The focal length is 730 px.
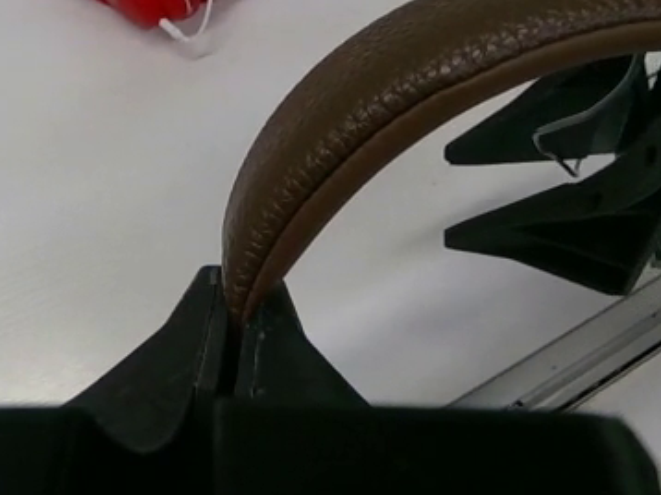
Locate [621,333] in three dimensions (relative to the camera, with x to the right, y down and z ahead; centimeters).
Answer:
(20.8, 6.1, 54.1)

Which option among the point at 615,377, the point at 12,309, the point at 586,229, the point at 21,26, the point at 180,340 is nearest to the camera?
the point at 180,340

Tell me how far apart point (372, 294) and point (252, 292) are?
0.380m

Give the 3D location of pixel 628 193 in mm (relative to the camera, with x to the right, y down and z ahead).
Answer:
(103, -19, 259)

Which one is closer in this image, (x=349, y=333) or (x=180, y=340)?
(x=180, y=340)

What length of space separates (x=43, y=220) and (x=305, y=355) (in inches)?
15.46

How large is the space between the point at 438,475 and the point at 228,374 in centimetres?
8.3

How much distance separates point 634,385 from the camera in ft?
1.715

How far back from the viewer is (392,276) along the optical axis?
19.78 inches

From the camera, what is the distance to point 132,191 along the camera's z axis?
46.8 cm

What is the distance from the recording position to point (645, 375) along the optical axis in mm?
526

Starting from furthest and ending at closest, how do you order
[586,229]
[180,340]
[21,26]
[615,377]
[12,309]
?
[615,377] → [21,26] → [12,309] → [586,229] → [180,340]

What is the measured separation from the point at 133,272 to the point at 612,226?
0.937 feet

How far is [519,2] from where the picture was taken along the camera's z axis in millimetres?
102

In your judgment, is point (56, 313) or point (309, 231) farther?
point (56, 313)

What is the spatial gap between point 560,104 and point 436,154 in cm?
22.0

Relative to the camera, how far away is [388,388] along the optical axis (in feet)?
1.575

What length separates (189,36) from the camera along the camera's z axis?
1.676ft

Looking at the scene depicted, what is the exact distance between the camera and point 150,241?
46.2 centimetres

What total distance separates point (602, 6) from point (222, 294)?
0.074m

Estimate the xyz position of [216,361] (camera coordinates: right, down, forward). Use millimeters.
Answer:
(-16, 16, 101)

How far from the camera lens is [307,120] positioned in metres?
0.109

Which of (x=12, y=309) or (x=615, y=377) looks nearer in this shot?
(x=12, y=309)
